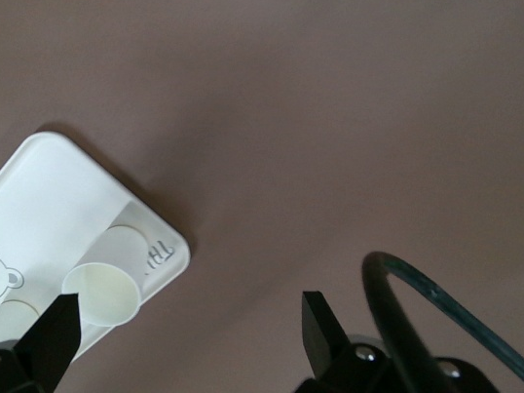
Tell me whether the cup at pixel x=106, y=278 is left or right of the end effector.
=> Left
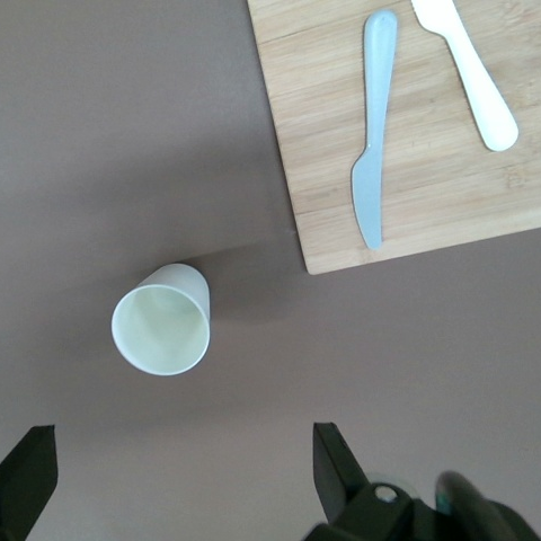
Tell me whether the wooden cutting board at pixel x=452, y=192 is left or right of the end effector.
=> Right
